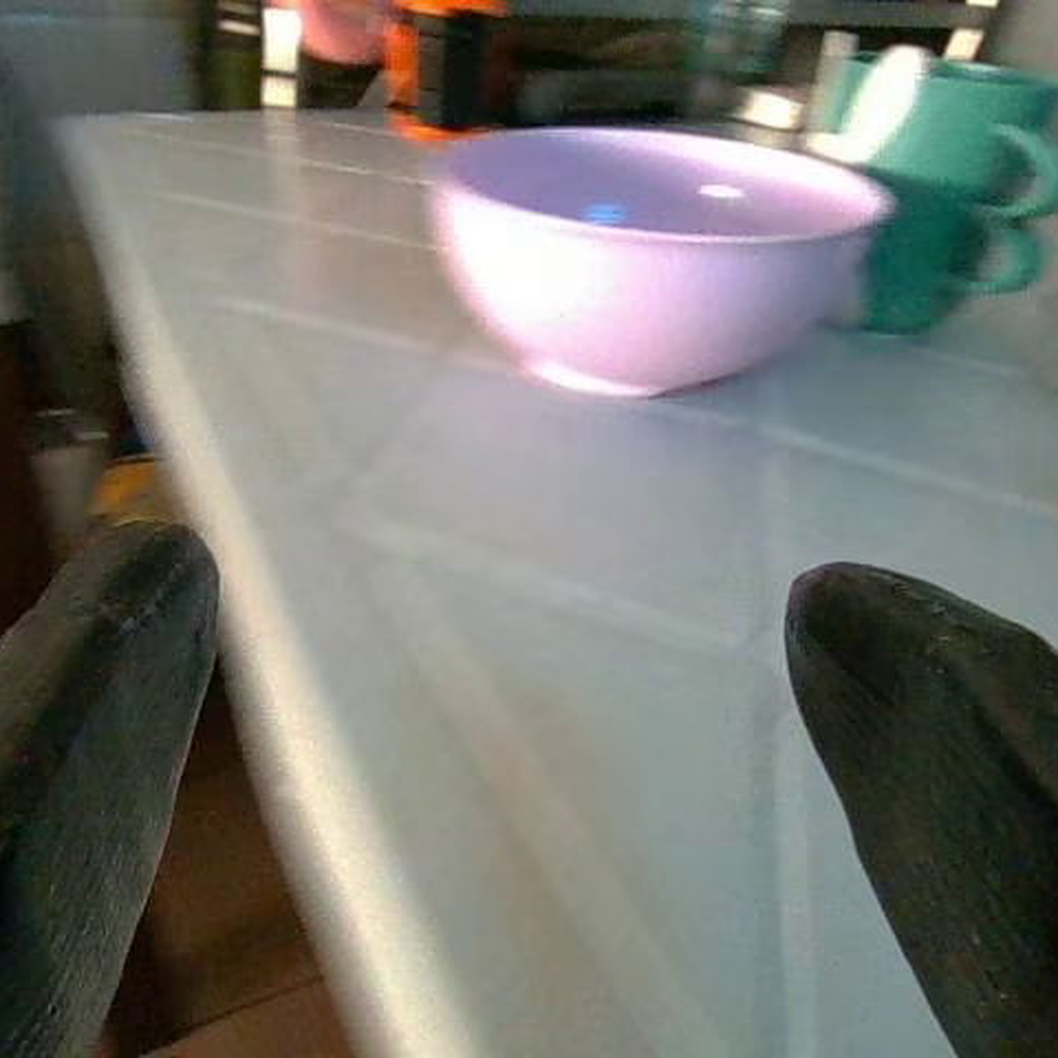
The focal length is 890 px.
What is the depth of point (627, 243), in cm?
24.0
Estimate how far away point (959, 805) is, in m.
0.070
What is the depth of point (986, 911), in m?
0.067
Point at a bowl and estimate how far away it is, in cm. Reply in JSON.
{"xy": [640, 263], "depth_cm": 24.3}
